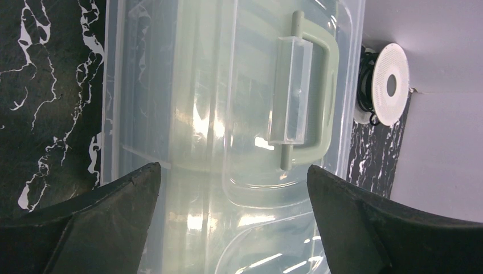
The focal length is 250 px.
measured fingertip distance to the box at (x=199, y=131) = 0.031 metres
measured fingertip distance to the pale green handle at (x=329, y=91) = 0.123 metres
